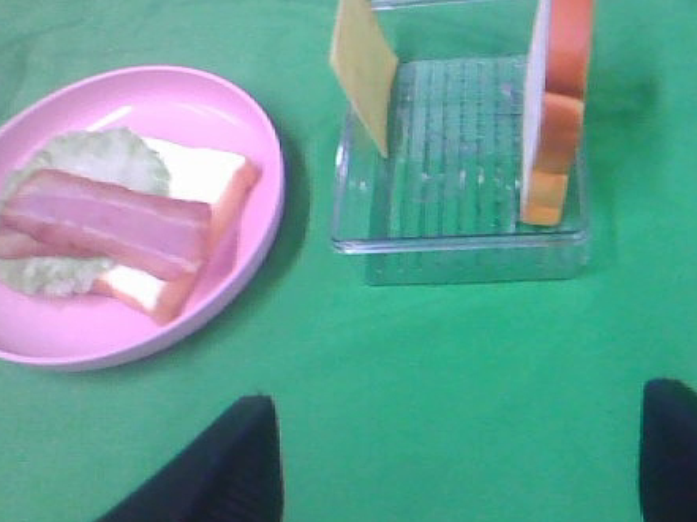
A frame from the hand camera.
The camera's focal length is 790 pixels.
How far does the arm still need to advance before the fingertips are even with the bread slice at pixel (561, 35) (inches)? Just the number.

9.8

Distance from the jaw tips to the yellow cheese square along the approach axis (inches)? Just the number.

14.9

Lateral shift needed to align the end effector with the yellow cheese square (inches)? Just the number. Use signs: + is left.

1.7

